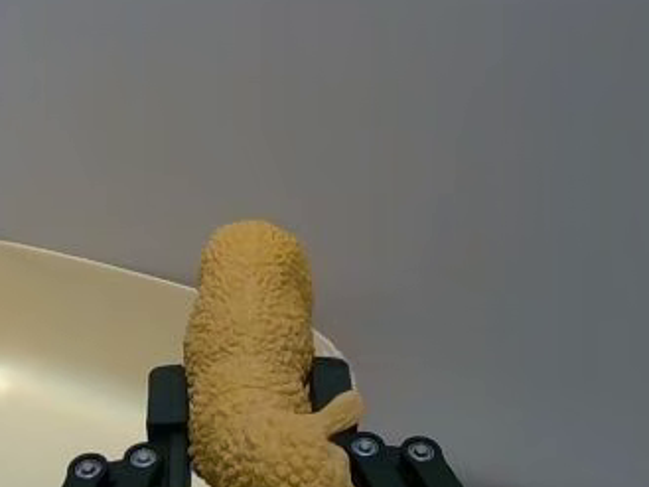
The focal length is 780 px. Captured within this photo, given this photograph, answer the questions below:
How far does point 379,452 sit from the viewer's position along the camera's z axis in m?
0.153

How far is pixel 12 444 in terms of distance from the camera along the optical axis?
0.377m

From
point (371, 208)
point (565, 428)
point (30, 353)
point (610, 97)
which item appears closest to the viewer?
point (610, 97)

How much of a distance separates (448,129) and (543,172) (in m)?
0.041

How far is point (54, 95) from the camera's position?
0.354 m

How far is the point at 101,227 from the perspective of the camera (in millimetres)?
385

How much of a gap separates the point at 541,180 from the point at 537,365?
9.1 centimetres

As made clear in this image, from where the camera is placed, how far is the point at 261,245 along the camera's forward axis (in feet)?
0.568

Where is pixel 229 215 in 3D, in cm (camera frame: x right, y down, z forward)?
(-4.5, -1.3, 36.5)

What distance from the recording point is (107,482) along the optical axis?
143 mm

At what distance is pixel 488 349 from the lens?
0.368m

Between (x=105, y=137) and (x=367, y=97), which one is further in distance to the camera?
(x=105, y=137)

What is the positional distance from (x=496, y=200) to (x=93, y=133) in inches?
7.31

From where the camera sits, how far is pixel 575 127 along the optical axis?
312 millimetres

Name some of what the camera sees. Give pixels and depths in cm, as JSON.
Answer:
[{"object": "yellow toy sheep", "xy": [253, 363], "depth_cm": 15.8}]

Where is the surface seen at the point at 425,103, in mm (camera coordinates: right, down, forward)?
(40, -57, 319)

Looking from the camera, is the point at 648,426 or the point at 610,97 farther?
the point at 648,426

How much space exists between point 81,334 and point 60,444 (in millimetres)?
57
